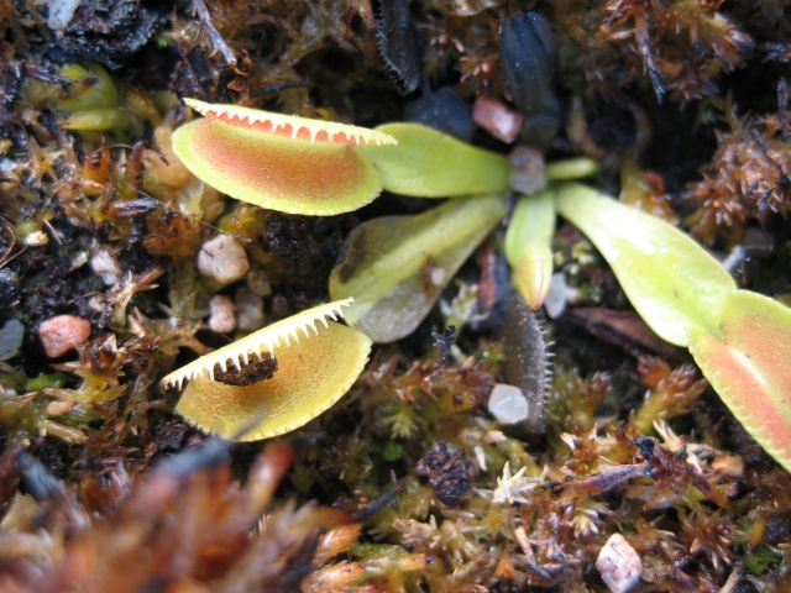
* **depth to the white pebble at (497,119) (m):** 0.091
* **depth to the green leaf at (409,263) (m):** 0.089
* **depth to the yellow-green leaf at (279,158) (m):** 0.081
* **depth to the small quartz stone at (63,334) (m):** 0.078
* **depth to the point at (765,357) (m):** 0.081
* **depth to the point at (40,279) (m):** 0.079
